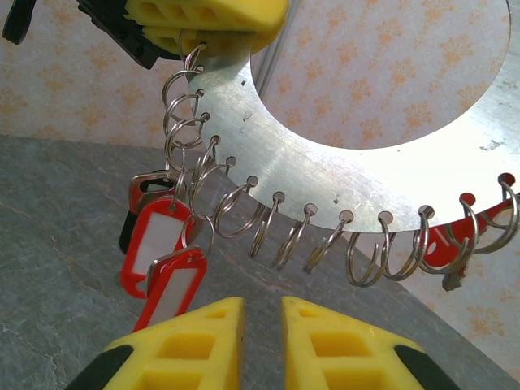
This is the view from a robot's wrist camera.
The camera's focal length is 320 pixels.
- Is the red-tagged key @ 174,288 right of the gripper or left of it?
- Left
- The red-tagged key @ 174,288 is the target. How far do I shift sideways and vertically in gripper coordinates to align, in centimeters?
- 4.0 cm to the left, 2.8 cm down
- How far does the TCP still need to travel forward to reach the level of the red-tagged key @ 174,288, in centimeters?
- 4.0 cm
